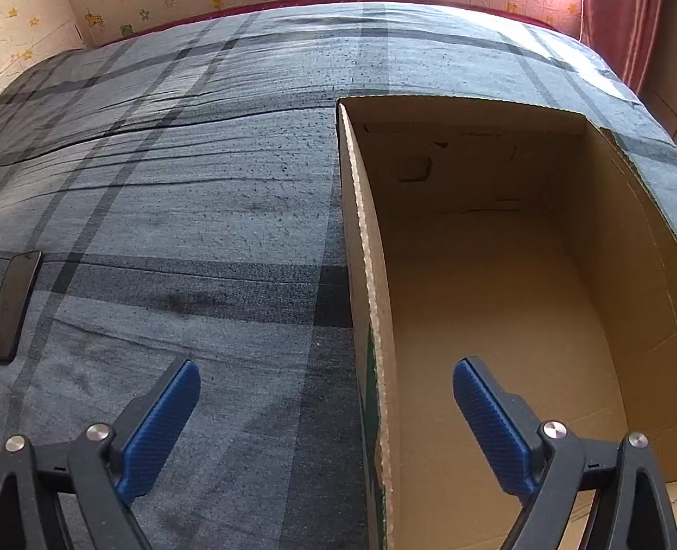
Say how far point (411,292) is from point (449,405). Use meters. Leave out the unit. 0.089
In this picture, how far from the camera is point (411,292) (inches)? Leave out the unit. 9.8
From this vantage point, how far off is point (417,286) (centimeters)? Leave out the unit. 25.2
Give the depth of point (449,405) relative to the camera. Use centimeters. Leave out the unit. 20.2
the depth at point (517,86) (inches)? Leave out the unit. 17.3
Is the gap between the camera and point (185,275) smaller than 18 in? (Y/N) Y.
